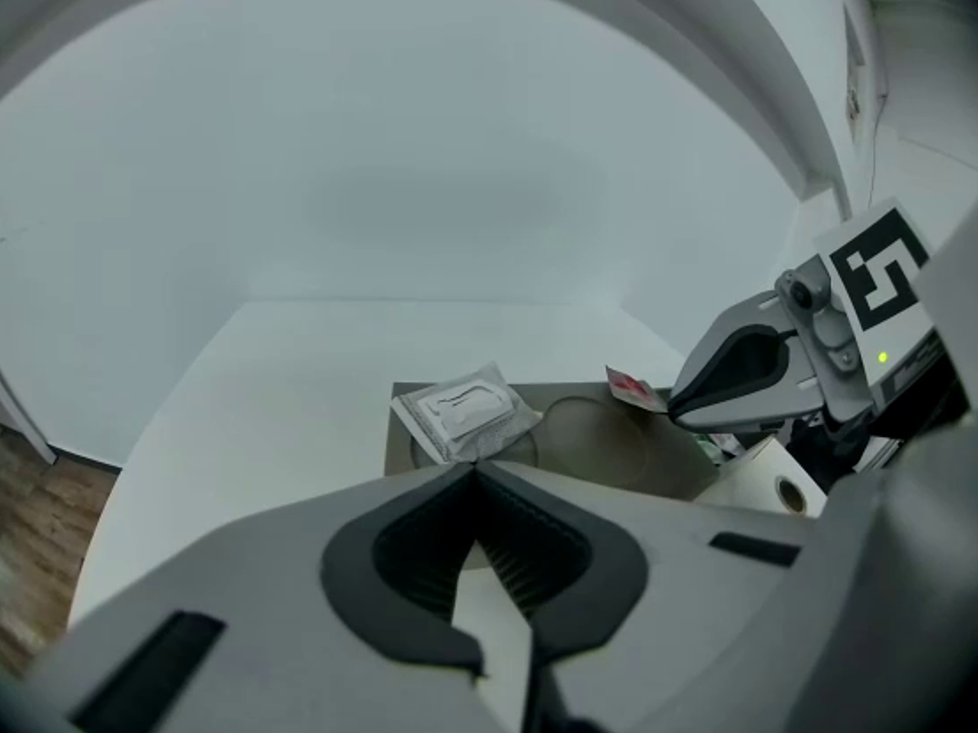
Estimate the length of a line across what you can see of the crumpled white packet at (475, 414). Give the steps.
Physical size ≈ 7.2 cm
Endpoints: (414, 436), (521, 399)
Apparent size = √((521 - 414)² + (436 - 399)²) = 113 px
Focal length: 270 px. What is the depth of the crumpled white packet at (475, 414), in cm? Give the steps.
Depth = focal length · physical size / apparent size = 270 · 7.2 / 113 = 17.2 cm
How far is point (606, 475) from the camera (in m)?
0.15
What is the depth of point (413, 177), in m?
0.37
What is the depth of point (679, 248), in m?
0.56
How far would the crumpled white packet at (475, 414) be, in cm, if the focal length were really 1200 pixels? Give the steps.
Depth = focal length · physical size / apparent size = 1200 · 7.2 / 113 = 76.5 cm
